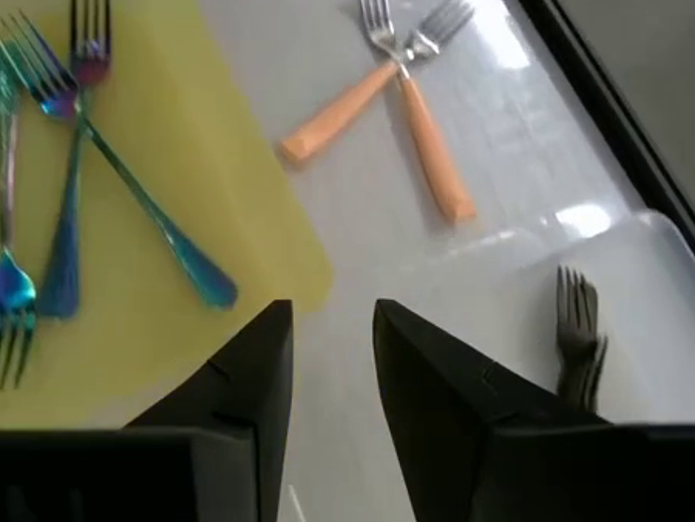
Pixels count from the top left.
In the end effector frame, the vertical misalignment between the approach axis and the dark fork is 0.109 m down.
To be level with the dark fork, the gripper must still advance 0.180 m.
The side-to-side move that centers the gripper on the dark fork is 0.165 m to the right.
